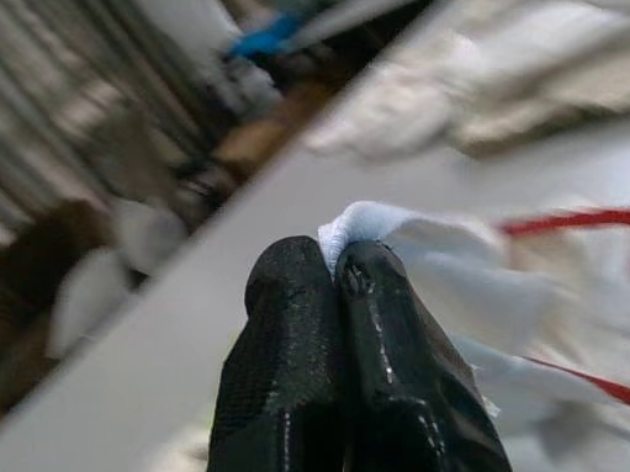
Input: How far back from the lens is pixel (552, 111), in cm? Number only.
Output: 42.3
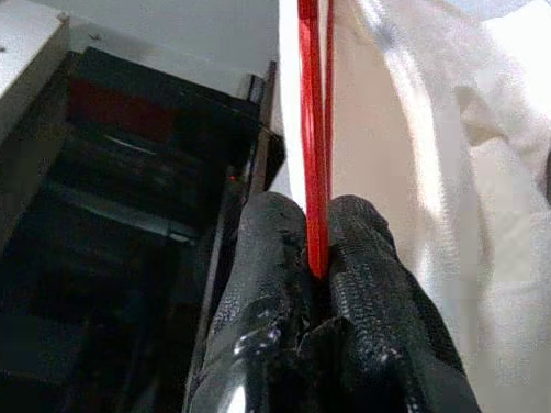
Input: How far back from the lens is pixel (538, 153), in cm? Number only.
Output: 24.0
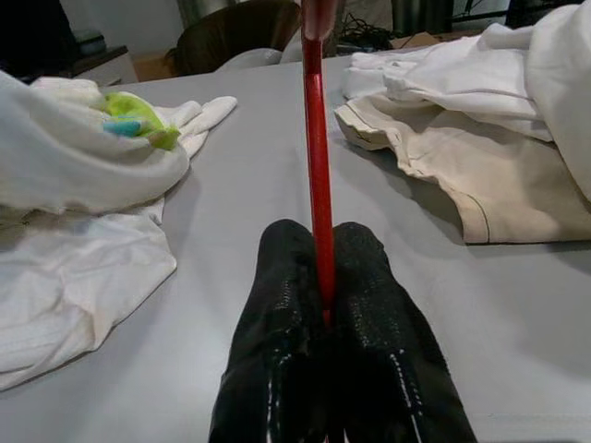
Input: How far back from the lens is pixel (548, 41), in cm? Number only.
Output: 27.4
